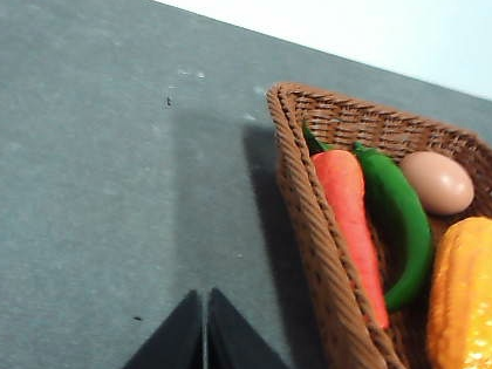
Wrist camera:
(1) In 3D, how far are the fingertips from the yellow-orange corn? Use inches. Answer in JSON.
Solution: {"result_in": 8.8}
